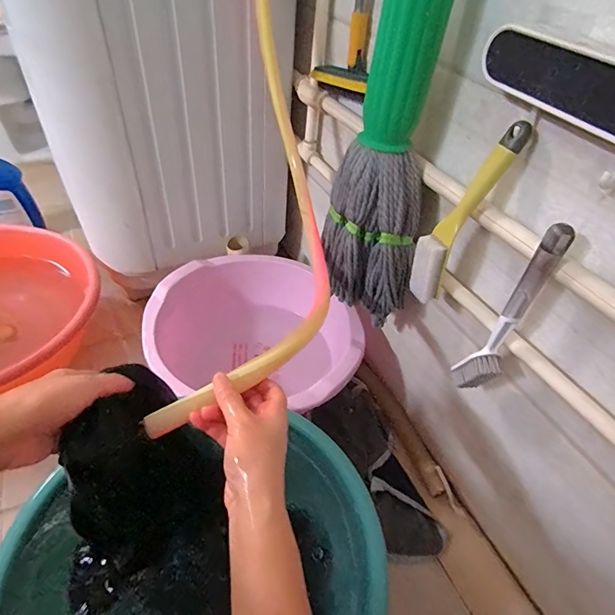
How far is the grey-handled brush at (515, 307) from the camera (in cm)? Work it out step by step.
Edges: (571, 226), (459, 388)
True size parallel to the image plane ≈ 21.8 cm
Size in the image = sqrt((571 - 459)^2 + (388 - 226)^2) = 197 px
Focal length ≈ 410 px
Distance = focal length * true size / size in the image = 410 * 21.8 / 197 = 45.4 cm
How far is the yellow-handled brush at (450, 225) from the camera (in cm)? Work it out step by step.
Edges: (519, 120), (412, 295)
True size parallel to the image plane ≈ 24.1 cm
Size in the image = sqrt((519 - 412)^2 + (295 - 120)^2) = 205 px
Distance = focal length * true size / size in the image = 410 * 24.1 / 205 = 48.2 cm
